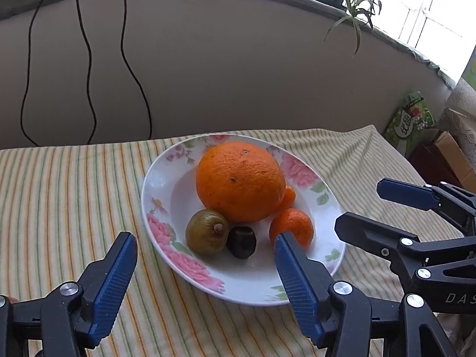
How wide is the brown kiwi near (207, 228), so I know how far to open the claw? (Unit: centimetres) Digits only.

2.9

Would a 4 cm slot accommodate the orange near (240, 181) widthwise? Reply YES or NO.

NO.

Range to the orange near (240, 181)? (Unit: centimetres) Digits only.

18.8

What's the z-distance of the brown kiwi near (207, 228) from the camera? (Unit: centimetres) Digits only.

17.8

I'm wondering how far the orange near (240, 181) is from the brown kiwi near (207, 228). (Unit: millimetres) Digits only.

41

